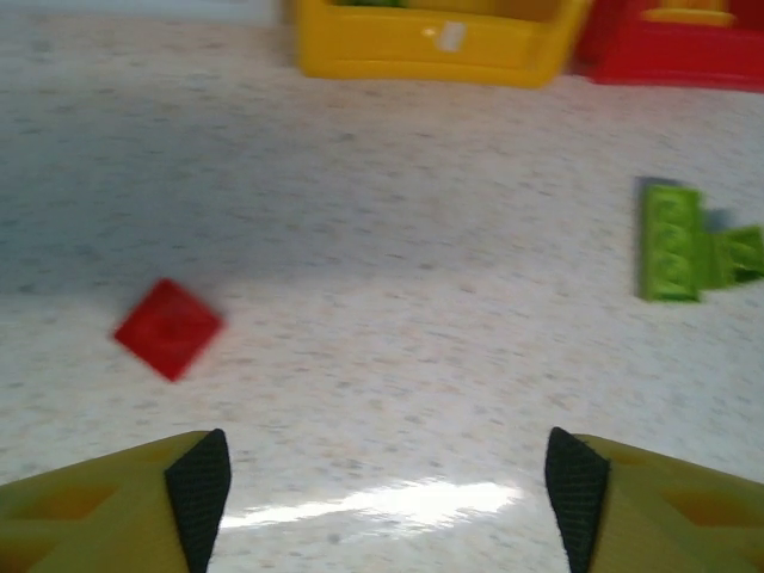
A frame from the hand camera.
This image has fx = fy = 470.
### From the camera's view, the space between the red lego at (171, 327) and the green lego at (672, 214) lies on which side of the green lego at (672, 214), right or left?
left

### If a pan meant to centre the red lego at (171, 327) went the right way but far too far, which edge of the view would the red lego at (171, 327) drift toward, left or right?
right

### Suppose two copies of the green lego at (672, 214) slid sideways at the same speed in opposite directions. Which way, right or left, is the one that exits the photo first going?
right

